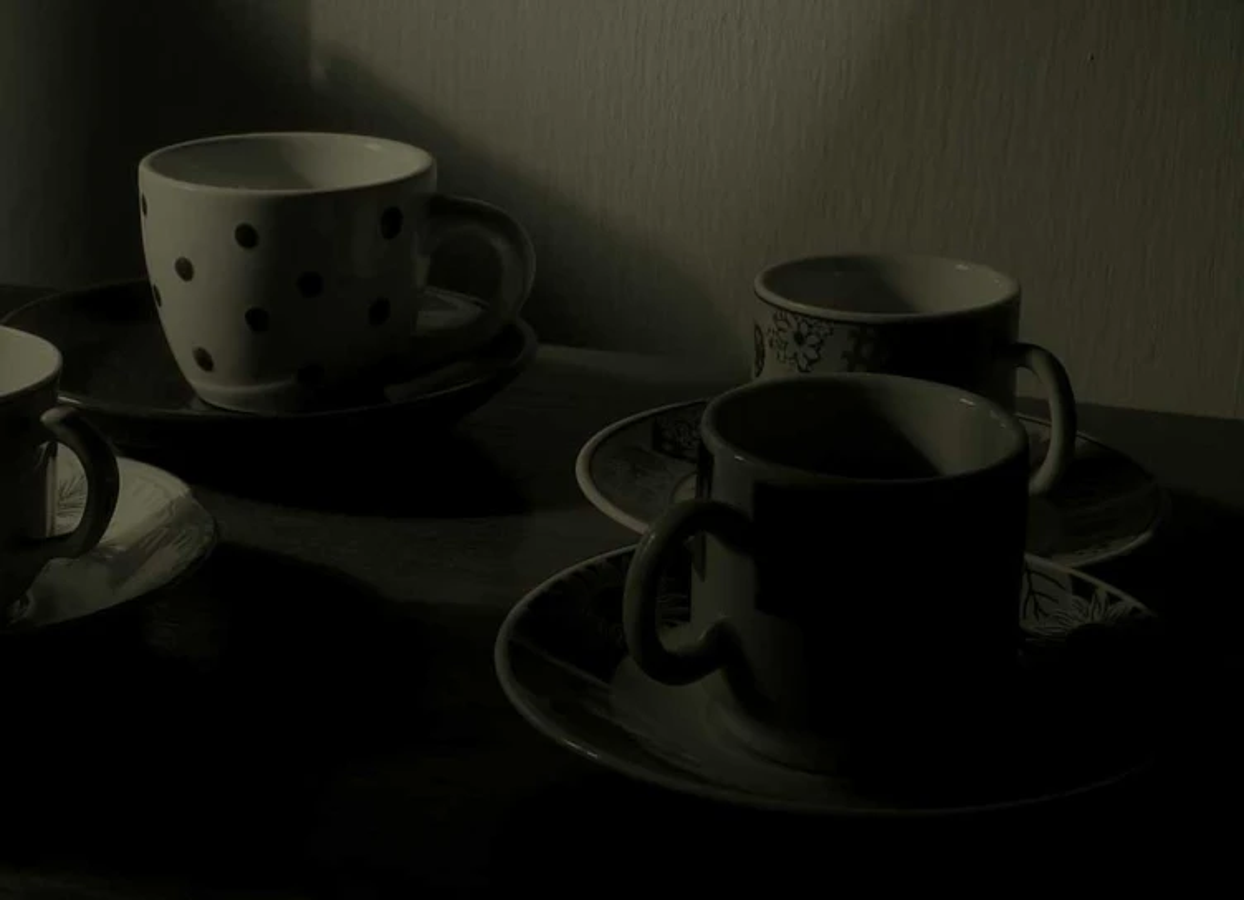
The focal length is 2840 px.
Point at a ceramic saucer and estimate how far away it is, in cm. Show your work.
Pixel: (703, 761)
Opposite edges: (505, 687), (1150, 712)
Size in the image = sqrt((1150 - 505)^2 + (712 - 687)^2) = 645 px
Physical size: about 14.8 cm
Distance from the camera = focal length * physical size / size in the image = 2840 * 14.8 / 645 = 65.2 cm
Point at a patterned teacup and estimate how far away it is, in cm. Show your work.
Pixel: (909, 330)
Opposite edges: (756, 283), (1067, 379)
Size in the image = sqrt((1067 - 756)^2 + (379 - 283)^2) = 325 px
Physical size: about 9.0 cm
Distance from the camera = focal length * physical size / size in the image = 2840 * 9.0 / 325 = 78.6 cm
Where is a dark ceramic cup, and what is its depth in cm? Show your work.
Pixel: (842, 563)
Opposite edges: (720, 722), (981, 397)
Size in the image = sqrt((981 - 720)^2 + (722 - 397)^2) = 417 px
Physical size: about 9.2 cm
Distance from the camera = focal length * physical size / size in the image = 2840 * 9.2 / 417 = 62.7 cm
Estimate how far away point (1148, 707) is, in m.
0.645
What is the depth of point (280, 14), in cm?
112.1
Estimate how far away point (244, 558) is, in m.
0.786
